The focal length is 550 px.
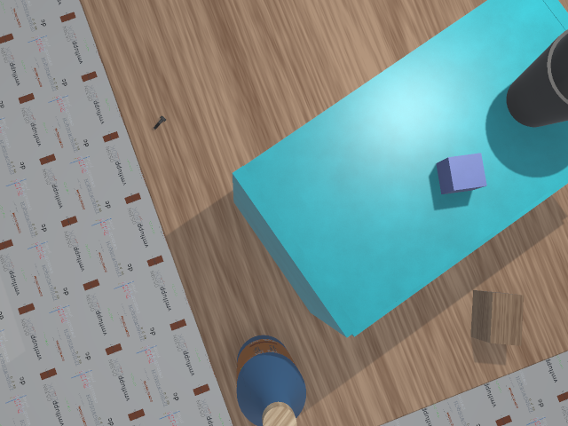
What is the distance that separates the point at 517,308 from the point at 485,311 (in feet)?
0.131

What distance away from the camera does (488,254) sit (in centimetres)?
82.5

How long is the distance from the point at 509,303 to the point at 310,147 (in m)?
0.395

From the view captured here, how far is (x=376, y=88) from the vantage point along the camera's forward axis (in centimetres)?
55.8

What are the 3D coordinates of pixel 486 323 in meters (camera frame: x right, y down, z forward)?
(0.275, 0.150, 0.765)

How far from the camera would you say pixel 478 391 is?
176.0 cm

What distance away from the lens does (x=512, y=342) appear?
0.753 metres

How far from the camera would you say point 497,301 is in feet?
2.481

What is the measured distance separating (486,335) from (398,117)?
368mm

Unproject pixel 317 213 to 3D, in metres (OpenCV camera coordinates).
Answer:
(0.032, 0.000, 0.542)

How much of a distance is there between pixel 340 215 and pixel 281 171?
0.072m

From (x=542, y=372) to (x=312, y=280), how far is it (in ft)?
5.048

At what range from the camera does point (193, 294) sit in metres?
0.782

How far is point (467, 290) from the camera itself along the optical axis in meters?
0.817

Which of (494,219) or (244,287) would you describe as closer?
(494,219)

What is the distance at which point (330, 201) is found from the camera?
1.785 feet

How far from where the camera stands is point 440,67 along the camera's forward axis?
0.566 m

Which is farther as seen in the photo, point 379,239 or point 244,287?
point 244,287

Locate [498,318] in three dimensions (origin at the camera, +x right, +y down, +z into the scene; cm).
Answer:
(28.7, 14.1, 75.4)

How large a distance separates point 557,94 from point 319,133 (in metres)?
0.208
